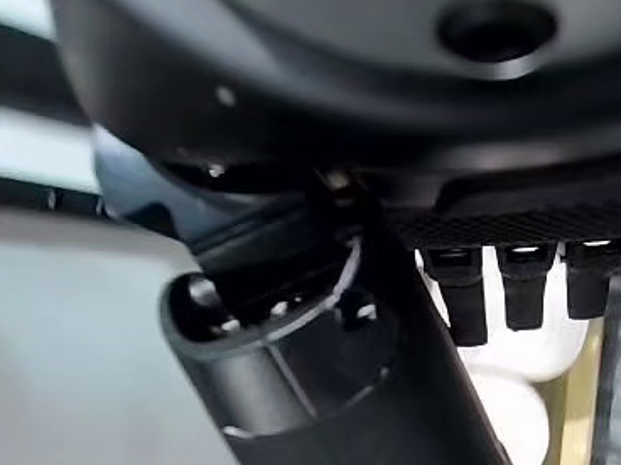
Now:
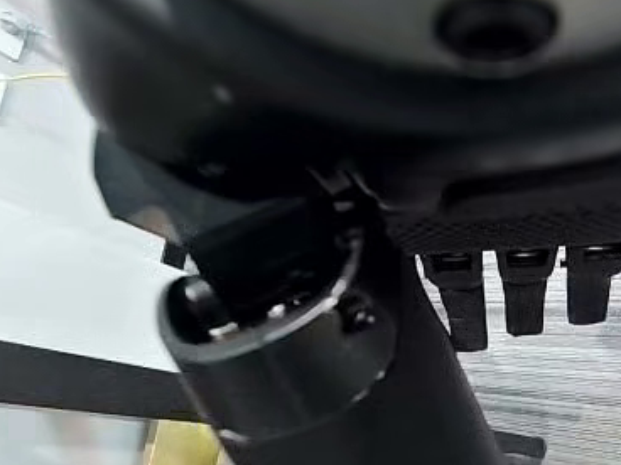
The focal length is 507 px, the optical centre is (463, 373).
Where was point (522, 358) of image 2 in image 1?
out of view
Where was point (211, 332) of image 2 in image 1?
on the gripper
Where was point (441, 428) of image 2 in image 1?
on the gripper
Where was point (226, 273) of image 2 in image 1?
on the gripper
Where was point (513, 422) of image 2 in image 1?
hidden
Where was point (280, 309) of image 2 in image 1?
on the gripper
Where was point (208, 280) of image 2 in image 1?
on the gripper
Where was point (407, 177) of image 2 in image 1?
on the gripper
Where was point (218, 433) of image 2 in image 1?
on the gripper
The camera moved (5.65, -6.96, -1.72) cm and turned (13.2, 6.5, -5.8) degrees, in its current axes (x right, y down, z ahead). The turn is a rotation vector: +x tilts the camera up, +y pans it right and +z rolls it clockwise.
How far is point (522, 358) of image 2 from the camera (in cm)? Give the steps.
Match in image 1: out of view, so can't triangulate
Estimated depth ≈ 68.7 cm
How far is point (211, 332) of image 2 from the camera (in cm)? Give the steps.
Match in image 1: it moves with the camera, so can't triangulate
Estimated depth ≈ 6.2 cm
